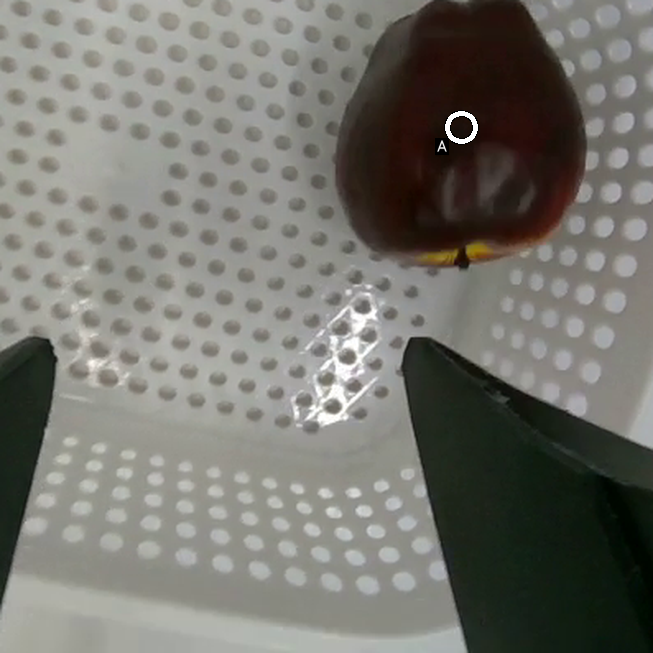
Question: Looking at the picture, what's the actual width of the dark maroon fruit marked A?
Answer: 0.068 m

